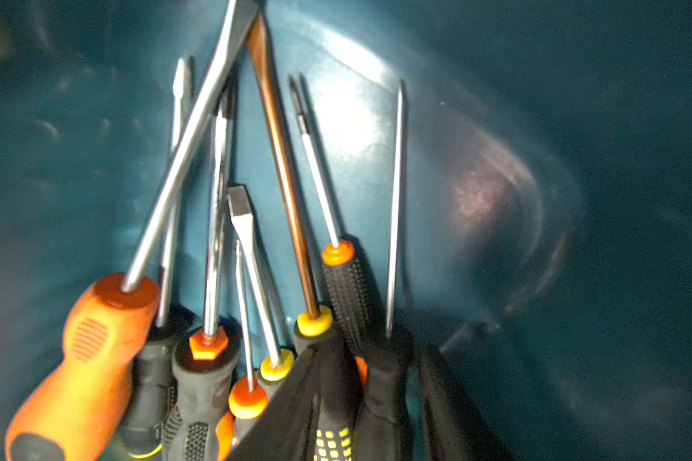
Distance and direction, both horizontal and vertical, from the gripper's aim to the screwdriver located at (x=198, y=429)? Answer in a sentence.
=> Move the gripper 0.074 m left and 0.038 m down.
